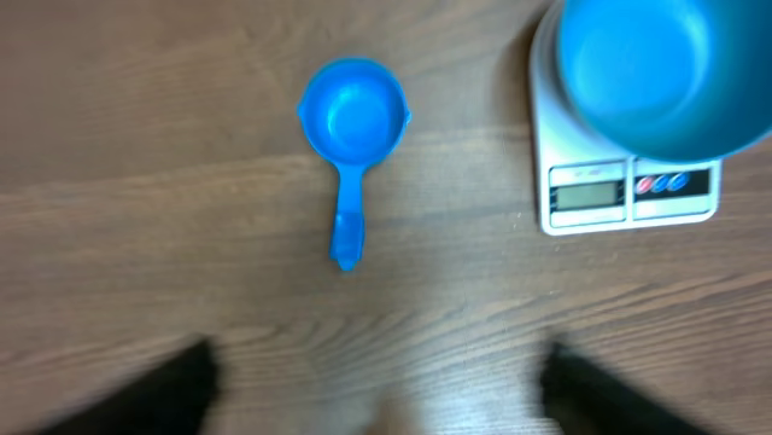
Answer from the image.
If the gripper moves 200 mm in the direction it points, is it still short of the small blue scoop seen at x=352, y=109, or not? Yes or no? yes
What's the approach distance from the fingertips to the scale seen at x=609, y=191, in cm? 25.0 cm forward.
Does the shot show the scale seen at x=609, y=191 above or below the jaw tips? The scale seen at x=609, y=191 appears above the jaw tips in the shot.
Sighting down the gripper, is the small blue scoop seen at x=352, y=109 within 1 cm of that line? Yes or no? no
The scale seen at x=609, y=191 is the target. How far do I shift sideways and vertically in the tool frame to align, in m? It's 0.197 m to the right and 0.058 m down.
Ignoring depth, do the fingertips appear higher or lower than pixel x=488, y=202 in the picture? The fingertips are lower in the picture.
